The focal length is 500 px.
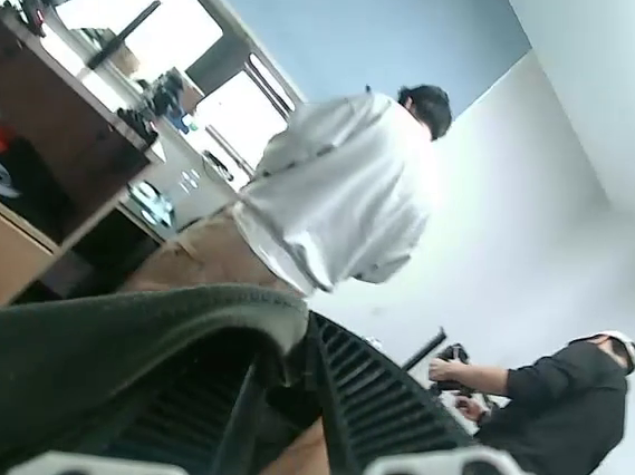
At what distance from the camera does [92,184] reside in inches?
65.30

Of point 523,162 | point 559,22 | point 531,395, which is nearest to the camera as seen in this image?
point 531,395

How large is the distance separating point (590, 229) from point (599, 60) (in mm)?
1185

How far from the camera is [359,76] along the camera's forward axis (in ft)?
8.974

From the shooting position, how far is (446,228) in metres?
3.047

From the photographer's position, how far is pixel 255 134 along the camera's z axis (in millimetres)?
2754

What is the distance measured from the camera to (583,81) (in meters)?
2.633

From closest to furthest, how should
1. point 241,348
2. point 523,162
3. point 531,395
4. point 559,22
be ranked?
1. point 241,348
2. point 531,395
3. point 559,22
4. point 523,162

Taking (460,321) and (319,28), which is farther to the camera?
(460,321)

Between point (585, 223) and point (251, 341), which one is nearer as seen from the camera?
point (251, 341)

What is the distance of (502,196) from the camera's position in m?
3.056

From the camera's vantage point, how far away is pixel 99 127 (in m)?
1.613

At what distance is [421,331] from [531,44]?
1.772 m

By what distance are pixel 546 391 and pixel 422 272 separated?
1534mm

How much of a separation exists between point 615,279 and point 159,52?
2.831 meters

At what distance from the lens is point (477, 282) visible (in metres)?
3.146

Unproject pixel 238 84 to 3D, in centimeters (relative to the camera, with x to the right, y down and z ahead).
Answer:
(-41.5, -80.4, 266.3)

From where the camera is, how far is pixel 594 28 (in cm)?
232.8

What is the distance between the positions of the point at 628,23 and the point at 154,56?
2153 millimetres

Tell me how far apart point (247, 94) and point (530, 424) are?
2.036m

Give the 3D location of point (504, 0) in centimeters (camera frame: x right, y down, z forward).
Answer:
(100.9, -127.5, 273.2)

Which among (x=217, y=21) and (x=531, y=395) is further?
(x=217, y=21)

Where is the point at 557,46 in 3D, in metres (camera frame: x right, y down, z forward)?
(1.243, -0.991, 2.625)
